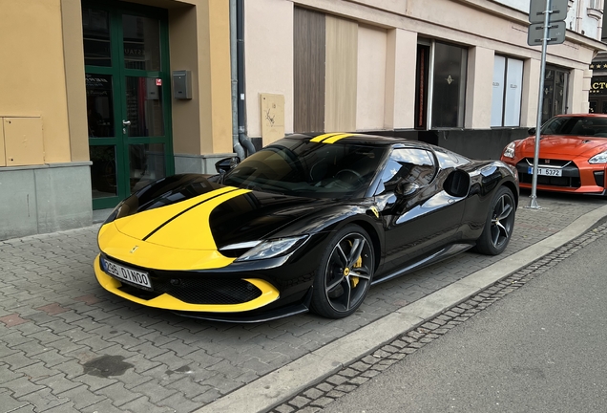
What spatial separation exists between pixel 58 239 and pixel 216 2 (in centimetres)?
444

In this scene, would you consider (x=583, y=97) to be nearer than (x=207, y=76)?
No

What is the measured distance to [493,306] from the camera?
4719 millimetres

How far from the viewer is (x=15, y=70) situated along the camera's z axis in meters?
6.28

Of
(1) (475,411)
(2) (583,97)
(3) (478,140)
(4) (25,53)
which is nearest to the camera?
(1) (475,411)

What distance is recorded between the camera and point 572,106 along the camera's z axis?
74.2 feet

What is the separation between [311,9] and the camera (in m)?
10.5

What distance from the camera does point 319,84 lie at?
1103 centimetres

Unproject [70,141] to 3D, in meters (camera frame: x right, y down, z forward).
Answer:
(-2.91, -0.81, 6.86)

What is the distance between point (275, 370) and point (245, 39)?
23.0 ft

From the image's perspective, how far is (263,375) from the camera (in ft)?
10.9

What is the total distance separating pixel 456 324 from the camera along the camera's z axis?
4293 mm

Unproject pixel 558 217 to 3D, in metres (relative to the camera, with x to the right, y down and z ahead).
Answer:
(4.00, 0.17, 8.64)

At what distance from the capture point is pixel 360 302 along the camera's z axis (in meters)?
4.31

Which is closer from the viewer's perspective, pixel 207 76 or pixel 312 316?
pixel 312 316

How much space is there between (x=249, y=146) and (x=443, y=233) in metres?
4.65

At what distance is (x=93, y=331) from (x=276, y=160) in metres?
2.19

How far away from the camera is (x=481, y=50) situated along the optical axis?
15.8 metres

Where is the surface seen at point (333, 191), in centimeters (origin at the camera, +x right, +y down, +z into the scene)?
(25, -12, 451)

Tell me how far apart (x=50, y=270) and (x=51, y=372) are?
2.21m

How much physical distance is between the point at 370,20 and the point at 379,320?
9.09 m

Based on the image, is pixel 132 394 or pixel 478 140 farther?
pixel 478 140

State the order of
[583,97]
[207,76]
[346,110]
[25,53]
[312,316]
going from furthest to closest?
[583,97], [346,110], [207,76], [25,53], [312,316]
